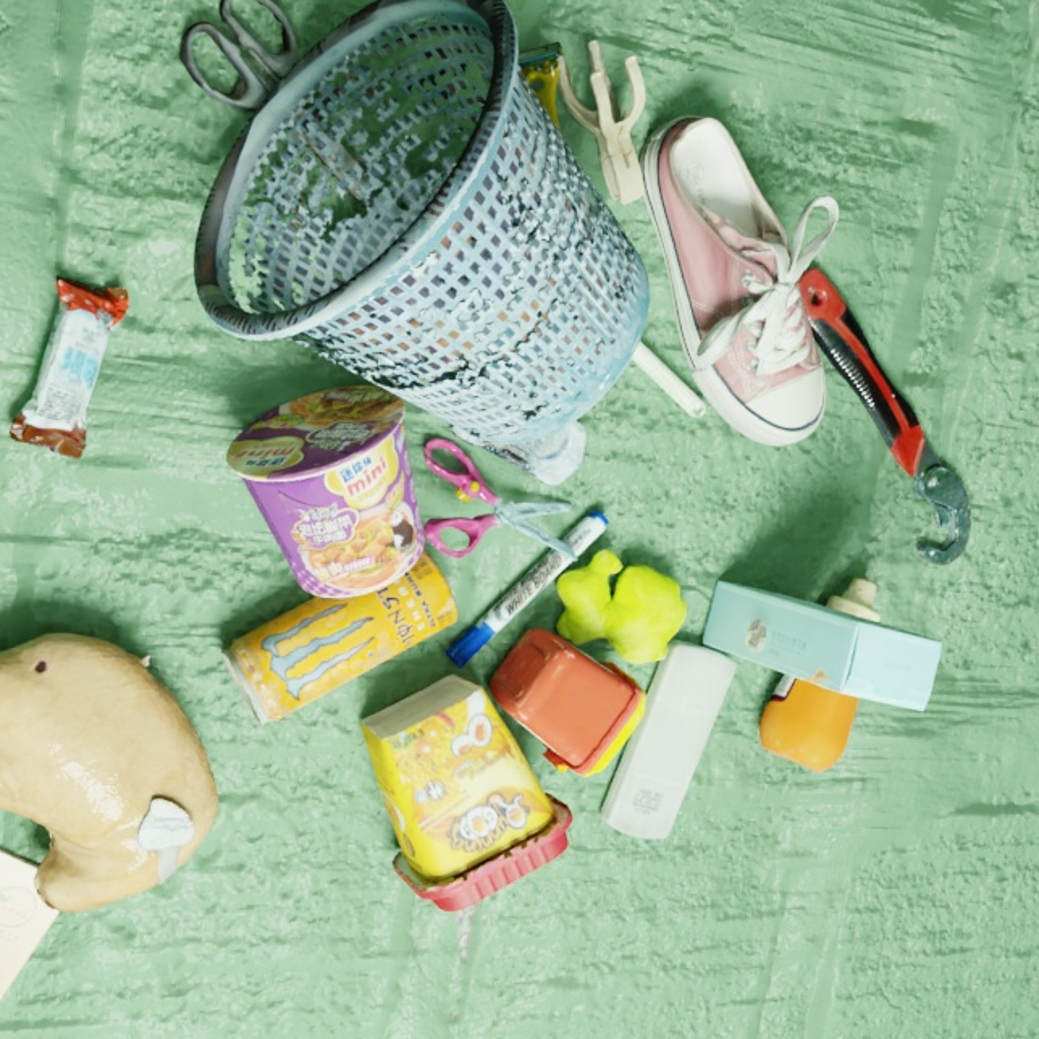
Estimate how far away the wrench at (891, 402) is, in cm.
110.8
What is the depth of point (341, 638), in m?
0.924
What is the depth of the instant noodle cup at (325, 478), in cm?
90.7
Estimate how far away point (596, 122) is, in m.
0.918
